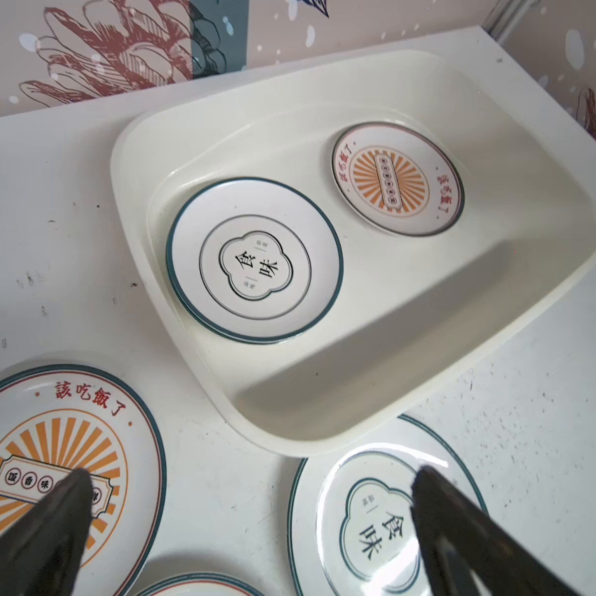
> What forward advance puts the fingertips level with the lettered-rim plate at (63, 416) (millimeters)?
148 mm
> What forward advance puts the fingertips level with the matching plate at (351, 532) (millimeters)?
106 mm
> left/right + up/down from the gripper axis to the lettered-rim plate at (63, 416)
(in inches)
6.1 in left, 5.0 in down
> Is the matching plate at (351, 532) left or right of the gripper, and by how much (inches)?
3.4 in right
